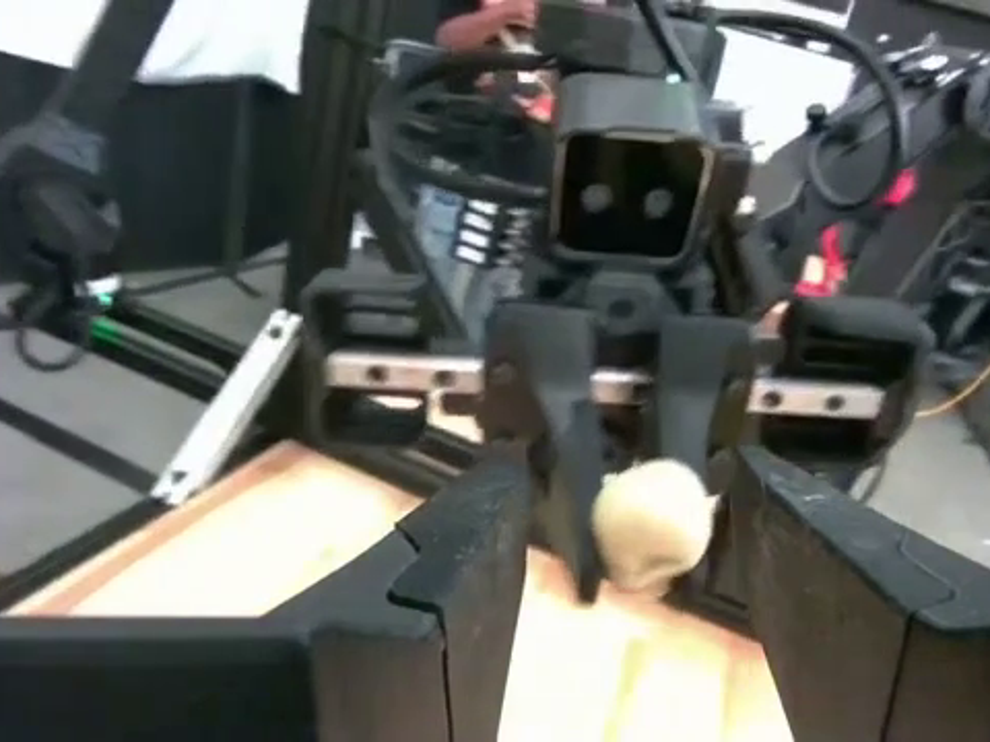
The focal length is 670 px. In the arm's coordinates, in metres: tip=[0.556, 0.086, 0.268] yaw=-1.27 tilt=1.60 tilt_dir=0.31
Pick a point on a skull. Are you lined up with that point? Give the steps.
Skull: at (650, 518)
Spot straight below the gripper: below the image
Error right in the image ≈ 0.008 m
Error up in the image ≈ 0.012 m
Image right, in the arm's axes = (cos(yaw), sin(yaw)) = (cos(-1.27), sin(-1.27)) = (0.296, -0.955)
Image up, in the arm's axes = (-sin(yaw), cos(yaw)) = (0.955, 0.296)
Move = error right * image right + error up * image up = 0.008 * (0.296, -0.955) + 0.012 * (0.955, 0.296) = (0.014, -0.004) m
New position = tip + move = (0.556, 0.086) + (0.014, -0.004) = (0.570, 0.082) m
Length of the move = sqrt(0.014^2 + (-0.004)^2) = 0.015 m
Lined up (within 0.02 m)? 0.015 < 0.02, so yes
